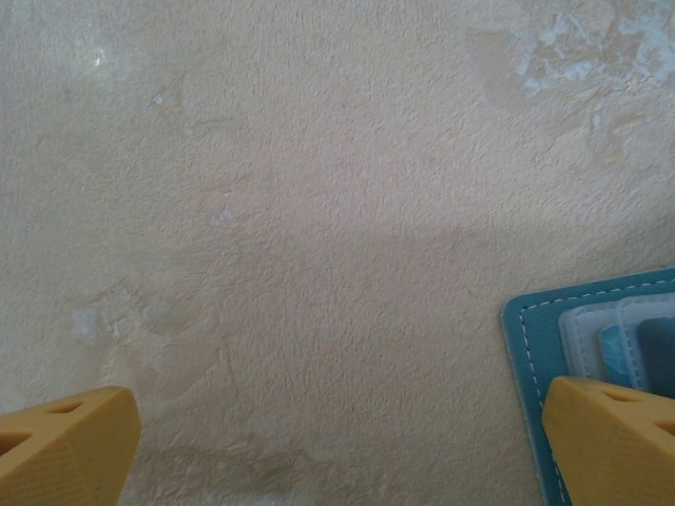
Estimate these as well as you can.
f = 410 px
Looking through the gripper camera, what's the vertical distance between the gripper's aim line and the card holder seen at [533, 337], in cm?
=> up by 1.2
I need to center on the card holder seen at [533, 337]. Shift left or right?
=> right
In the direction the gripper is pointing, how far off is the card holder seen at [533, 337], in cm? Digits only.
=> 0.7
